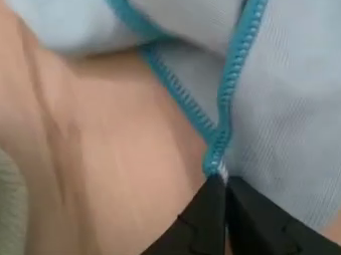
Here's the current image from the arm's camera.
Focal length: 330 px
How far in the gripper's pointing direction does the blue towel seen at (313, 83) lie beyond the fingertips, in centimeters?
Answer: 0.7 centimeters
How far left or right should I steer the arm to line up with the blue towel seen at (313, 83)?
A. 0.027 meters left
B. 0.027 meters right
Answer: B.
